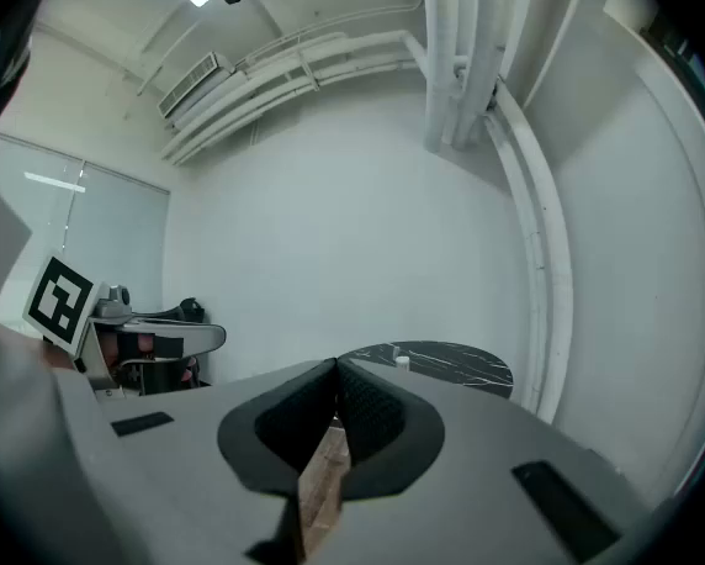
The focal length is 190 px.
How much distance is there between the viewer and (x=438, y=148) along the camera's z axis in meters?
1.041

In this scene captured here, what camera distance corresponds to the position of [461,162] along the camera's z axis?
3.354 feet

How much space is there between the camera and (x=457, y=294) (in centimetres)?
105.8

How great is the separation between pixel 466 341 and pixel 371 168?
1.307 metres

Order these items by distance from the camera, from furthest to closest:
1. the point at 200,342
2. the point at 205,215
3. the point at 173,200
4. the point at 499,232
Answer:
the point at 173,200 → the point at 205,215 → the point at 499,232 → the point at 200,342

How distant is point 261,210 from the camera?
1430mm

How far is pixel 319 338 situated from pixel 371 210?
3.159 ft

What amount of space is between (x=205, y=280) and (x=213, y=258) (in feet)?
0.914

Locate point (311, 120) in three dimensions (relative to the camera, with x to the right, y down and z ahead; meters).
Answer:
(-0.352, -1.460, 1.307)

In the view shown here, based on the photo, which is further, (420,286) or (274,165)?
(274,165)

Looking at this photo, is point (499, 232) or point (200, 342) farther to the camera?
point (499, 232)

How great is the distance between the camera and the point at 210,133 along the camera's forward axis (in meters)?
1.281

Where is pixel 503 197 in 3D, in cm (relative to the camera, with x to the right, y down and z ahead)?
(98.8, -53.2, 96.0)

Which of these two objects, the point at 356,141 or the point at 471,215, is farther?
the point at 356,141

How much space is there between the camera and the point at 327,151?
126.6 cm

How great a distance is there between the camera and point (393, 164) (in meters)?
1.140

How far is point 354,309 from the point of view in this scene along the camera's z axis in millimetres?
1224

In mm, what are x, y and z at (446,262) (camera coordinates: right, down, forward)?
(579, -120, 1074)

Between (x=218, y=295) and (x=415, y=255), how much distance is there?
1.803 m

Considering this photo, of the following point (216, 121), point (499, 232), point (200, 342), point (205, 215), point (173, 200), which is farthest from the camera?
point (173, 200)

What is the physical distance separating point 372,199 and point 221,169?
1.824 metres

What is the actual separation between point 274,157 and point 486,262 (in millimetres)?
1884

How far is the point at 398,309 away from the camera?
1151mm
